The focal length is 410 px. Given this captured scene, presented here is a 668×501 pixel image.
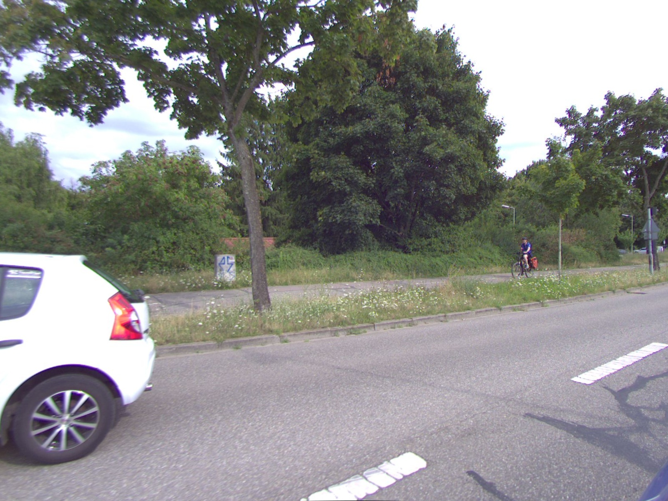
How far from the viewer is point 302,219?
760 inches

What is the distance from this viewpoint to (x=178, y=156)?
15.7m

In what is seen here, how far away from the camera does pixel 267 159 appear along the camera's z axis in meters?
39.2

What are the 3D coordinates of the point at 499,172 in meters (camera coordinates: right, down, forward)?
(8.35, -3.80, 20.48)

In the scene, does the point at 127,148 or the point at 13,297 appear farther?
the point at 127,148

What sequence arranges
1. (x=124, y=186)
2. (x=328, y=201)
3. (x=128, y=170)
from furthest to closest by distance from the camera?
1. (x=328, y=201)
2. (x=124, y=186)
3. (x=128, y=170)

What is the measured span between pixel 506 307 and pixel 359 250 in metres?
8.43

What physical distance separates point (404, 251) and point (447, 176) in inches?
171

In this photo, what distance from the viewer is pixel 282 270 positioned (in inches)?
599

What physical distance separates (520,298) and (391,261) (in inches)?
294

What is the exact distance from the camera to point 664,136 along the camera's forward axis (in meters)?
23.7

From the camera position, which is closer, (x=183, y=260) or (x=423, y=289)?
(x=423, y=289)

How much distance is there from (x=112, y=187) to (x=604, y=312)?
1511 centimetres

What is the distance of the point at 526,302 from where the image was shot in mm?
10949

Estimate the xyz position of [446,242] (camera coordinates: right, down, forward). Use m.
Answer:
(5.59, -0.38, 20.28)

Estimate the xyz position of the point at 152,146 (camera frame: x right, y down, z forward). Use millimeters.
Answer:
(-6286, -3481, 14686)

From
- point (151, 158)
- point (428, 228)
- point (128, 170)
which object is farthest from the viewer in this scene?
point (428, 228)

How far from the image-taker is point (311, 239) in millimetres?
19313

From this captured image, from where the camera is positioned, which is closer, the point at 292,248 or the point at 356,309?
the point at 356,309

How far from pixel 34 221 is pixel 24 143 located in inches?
1136

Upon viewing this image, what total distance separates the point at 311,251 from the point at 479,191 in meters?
10.0

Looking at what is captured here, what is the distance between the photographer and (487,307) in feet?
33.0

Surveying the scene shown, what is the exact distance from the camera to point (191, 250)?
1457cm
